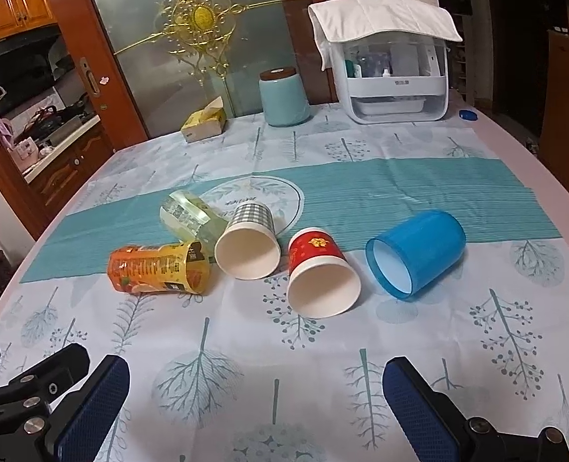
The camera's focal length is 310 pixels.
I need to know which of the point at (73, 179) and the point at (508, 374) is farther from the camera. Answer in JSON.

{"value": "point at (73, 179)"}

I need to know which of the point at (196, 242) and the point at (153, 84) is farther from the camera. Answer in JSON.

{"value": "point at (153, 84)"}

I need to know which of the point at (132, 96) and the point at (491, 389) is farther from the camera. Answer in JSON.

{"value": "point at (132, 96)"}

How far does the point at (325, 180) sit from the point at (508, 374) (mm)? No need to be exact. Answer in JSON.

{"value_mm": 474}

